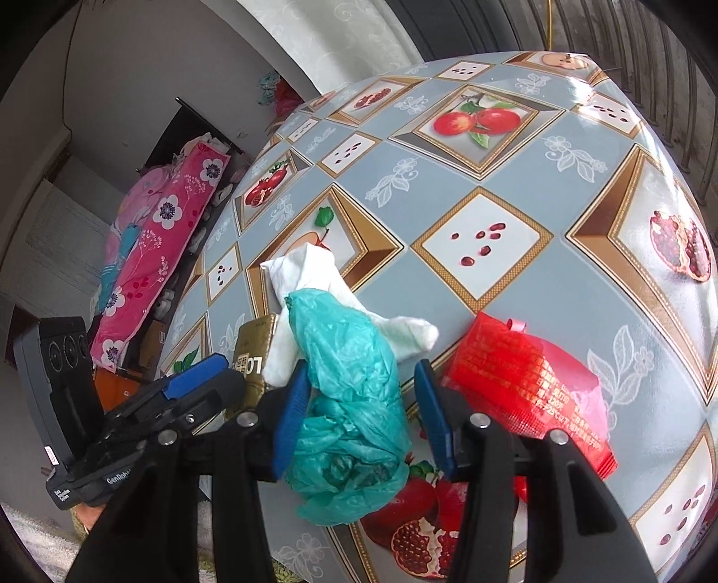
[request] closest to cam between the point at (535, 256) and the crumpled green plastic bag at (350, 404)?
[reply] the crumpled green plastic bag at (350, 404)
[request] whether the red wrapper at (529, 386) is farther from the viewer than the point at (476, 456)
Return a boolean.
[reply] true
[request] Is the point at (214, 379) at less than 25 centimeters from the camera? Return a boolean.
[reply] true
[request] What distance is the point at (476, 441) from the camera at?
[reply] approx. 6.8 centimeters
